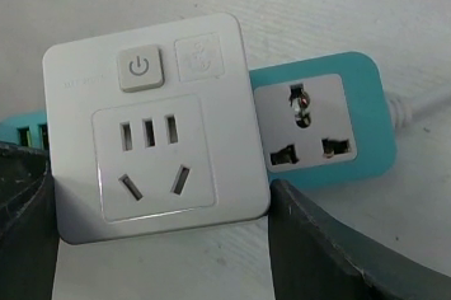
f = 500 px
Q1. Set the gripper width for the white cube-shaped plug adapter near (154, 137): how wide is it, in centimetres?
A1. Approx. 5.7 centimetres

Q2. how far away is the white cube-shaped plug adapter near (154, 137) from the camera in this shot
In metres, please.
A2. Approx. 0.136 metres

